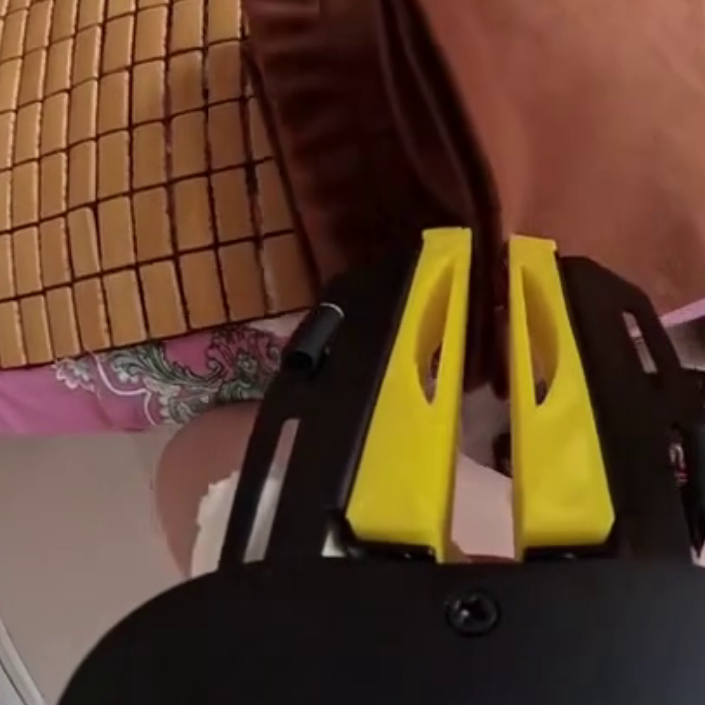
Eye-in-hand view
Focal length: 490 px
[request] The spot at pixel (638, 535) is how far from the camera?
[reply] 5.9 centimetres
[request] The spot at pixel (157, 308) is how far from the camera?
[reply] 28.3 centimetres
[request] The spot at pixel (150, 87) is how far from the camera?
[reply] 27.6 centimetres
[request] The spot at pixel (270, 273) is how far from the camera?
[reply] 27.6 centimetres
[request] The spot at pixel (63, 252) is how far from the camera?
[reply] 29.0 centimetres
